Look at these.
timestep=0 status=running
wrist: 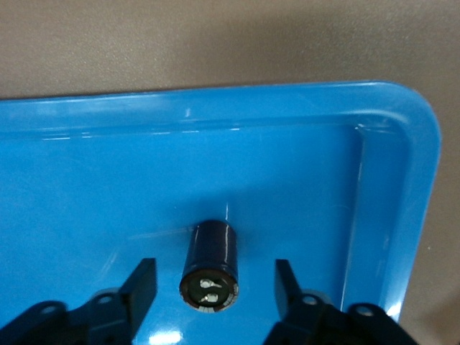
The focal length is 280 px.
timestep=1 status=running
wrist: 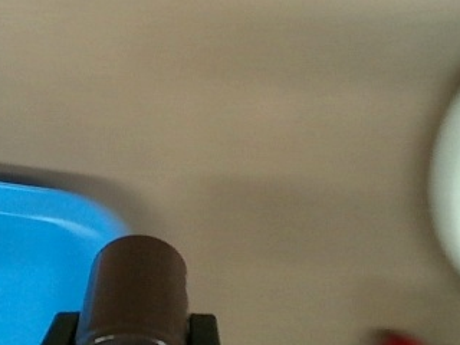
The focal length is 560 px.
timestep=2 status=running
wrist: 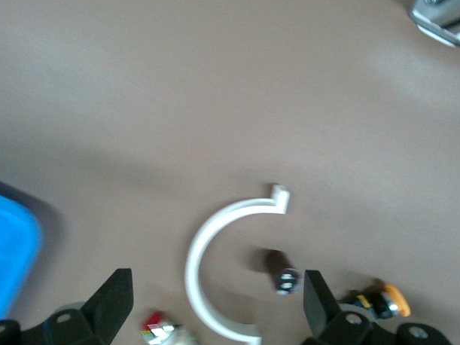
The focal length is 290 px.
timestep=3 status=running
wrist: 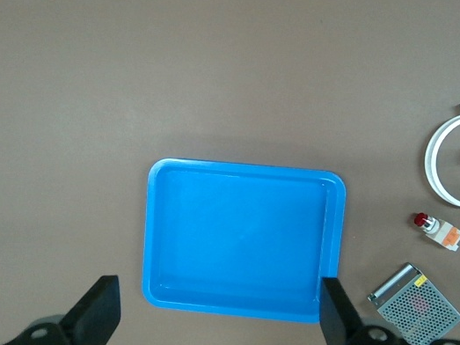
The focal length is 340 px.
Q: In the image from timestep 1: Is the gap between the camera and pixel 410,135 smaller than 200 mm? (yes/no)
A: No.
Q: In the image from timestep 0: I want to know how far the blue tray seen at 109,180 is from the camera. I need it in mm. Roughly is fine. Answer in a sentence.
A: The camera's distance to the blue tray seen at 109,180 comes out to 160 mm.
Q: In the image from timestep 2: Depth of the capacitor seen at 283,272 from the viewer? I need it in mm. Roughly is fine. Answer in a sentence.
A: The depth of the capacitor seen at 283,272 is 286 mm.
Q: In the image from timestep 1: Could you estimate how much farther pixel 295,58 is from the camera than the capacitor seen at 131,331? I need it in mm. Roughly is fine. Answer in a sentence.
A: The front-to-back separation from the capacitor seen at 131,331 back to pixel 295,58 is 122 mm.
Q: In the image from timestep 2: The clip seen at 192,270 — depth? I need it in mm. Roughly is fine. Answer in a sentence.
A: The z-distance from the camera to the clip seen at 192,270 is 309 mm.
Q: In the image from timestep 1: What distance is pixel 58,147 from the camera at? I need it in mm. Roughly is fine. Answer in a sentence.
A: Looking through the camera, pixel 58,147 is about 241 mm away.
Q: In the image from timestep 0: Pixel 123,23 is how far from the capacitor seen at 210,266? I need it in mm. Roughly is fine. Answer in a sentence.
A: A straight line from the capacitor seen at 210,266 to pixel 123,23 would be 122 mm long.
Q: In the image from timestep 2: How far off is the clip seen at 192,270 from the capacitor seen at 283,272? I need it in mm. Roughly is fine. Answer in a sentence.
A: The straight-line distance between the capacitor seen at 283,272 and the clip seen at 192,270 is 95 mm.
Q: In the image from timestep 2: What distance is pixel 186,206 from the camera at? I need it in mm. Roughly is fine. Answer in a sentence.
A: Relative to the camera, pixel 186,206 sits at a depth of 314 mm.
